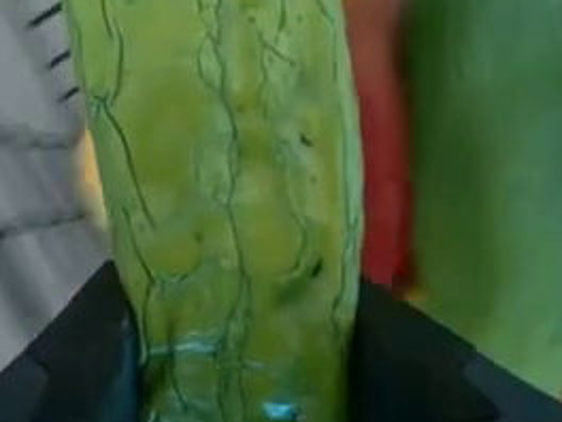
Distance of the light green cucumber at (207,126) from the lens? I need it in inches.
3.2 inches.

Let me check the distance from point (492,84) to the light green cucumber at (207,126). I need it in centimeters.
11.4 centimeters.

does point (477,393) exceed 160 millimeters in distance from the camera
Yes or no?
No.

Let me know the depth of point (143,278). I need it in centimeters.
8.3 centimeters.

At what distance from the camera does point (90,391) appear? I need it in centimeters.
6.5 centimeters.

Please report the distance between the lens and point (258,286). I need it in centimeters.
8.4 centimeters.

